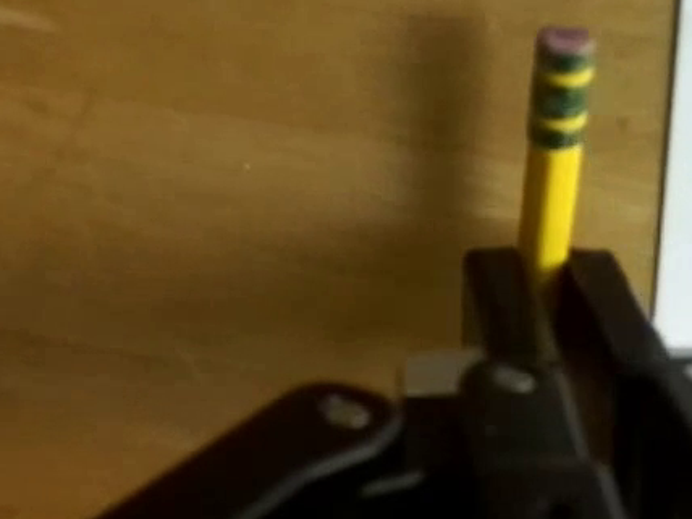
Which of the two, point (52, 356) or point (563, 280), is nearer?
point (563, 280)

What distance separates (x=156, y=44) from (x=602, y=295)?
0.07 m

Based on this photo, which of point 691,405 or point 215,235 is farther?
point 215,235

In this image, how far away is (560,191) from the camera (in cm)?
15.3

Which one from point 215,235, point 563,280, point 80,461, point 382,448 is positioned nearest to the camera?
point 382,448

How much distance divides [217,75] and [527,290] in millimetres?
54

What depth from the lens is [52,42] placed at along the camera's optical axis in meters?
0.17

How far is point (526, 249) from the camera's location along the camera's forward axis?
6.35 inches

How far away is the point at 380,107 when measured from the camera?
0.17m

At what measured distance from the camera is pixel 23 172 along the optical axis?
7.18 inches

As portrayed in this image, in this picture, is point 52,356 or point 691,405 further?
point 52,356

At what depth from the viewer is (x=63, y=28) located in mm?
167

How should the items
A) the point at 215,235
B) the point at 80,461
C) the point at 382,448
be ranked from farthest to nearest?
1. the point at 80,461
2. the point at 215,235
3. the point at 382,448

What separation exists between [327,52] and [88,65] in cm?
3.5

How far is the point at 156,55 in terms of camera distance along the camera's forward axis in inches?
6.61

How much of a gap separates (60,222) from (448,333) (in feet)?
0.21

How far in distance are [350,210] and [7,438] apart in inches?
3.27

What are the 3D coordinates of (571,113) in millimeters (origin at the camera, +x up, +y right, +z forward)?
(17, 27, 140)

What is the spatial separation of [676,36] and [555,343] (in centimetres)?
4.4

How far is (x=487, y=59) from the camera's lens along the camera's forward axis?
0.16 m

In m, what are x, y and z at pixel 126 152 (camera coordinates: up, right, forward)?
(0.016, -0.033, 0.178)

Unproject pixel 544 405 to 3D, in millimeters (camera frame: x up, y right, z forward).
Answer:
(-15, 21, 125)

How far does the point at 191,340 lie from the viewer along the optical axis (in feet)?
0.65
